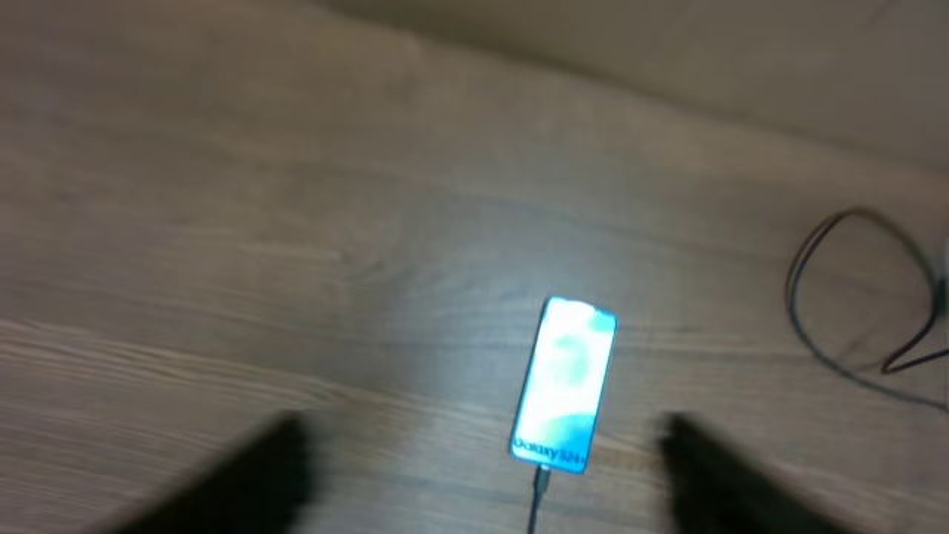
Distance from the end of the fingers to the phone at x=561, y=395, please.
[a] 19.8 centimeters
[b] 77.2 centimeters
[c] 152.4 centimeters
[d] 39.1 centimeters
d
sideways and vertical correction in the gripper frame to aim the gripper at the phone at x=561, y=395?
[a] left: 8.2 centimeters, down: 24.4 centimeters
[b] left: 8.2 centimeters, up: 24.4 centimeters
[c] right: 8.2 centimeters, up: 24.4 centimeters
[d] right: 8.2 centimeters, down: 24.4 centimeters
d
